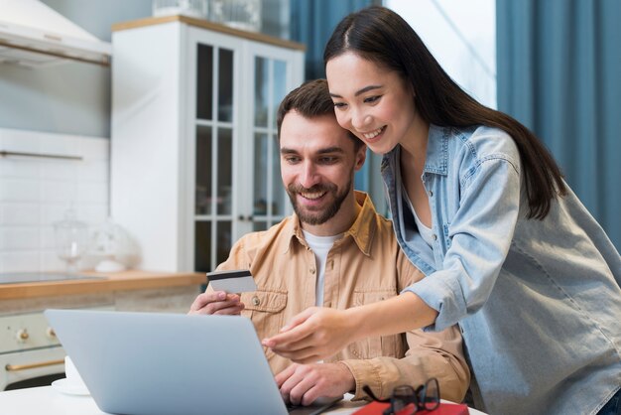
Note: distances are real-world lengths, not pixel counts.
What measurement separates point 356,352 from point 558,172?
0.57 meters

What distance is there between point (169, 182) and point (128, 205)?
286 mm

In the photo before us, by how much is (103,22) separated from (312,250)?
2386mm

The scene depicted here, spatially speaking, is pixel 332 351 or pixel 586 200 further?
pixel 586 200

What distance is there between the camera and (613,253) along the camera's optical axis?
167cm

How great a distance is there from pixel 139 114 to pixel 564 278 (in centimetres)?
245

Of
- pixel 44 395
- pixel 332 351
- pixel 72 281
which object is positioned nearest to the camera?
pixel 332 351

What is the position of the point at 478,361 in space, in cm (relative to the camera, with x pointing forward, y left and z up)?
(157, -33, -30)

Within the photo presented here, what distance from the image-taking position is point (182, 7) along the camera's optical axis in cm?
367

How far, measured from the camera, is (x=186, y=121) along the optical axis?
351 centimetres

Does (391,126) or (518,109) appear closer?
(391,126)

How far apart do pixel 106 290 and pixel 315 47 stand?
1935mm

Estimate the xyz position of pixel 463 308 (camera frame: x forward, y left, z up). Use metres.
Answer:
(1.27, -0.24, -0.16)

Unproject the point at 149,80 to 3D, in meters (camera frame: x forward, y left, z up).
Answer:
(3.57, 0.71, 0.56)

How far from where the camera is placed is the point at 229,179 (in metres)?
3.75

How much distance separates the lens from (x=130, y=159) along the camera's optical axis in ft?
11.9

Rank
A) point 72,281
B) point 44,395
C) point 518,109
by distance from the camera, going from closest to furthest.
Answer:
point 44,395 → point 72,281 → point 518,109

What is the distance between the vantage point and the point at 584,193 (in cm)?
330

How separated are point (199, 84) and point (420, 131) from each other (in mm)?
2205

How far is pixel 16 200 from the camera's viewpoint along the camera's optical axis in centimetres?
338

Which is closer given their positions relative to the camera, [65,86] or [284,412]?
[284,412]

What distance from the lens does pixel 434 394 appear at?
1.15 metres

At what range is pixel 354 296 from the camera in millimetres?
1797
